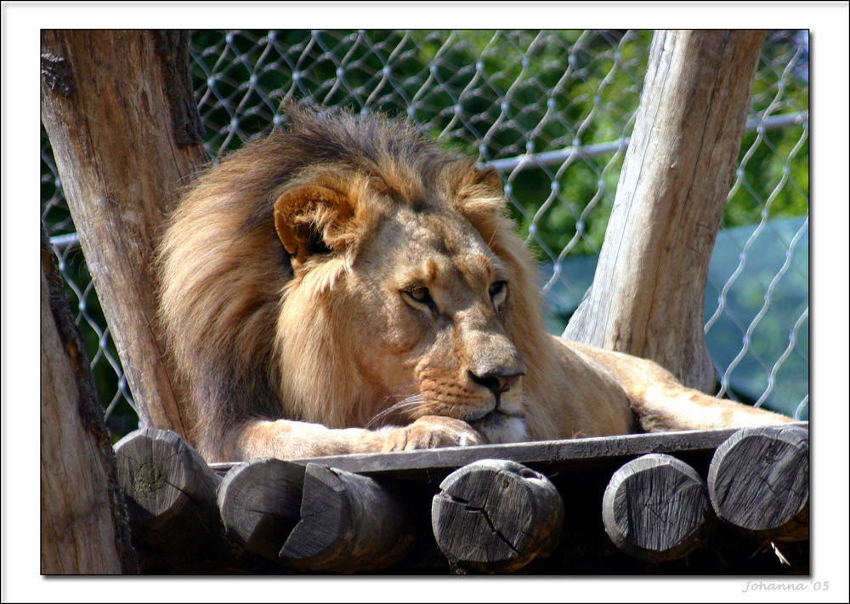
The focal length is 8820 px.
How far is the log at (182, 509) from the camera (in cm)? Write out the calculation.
Edge pixels: (156, 428), (184, 574)
Actual span ≈ 16.8 cm
Apparent span = √((184 − 156)² + (574 − 428)²) = 149 px
Depth = focal length × actual span / apparent span = 8820 × 16.8 / 149 = 994.5 cm
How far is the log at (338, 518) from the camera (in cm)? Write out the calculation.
Edge pixels: (285, 541), (413, 540)
Actual span ≈ 14.5 cm
Apparent span = √((413 − 285)² + (541 − 540)²) = 128 px
Depth = focal length × actual span / apparent span = 8820 × 14.5 / 128 = 999.1 cm
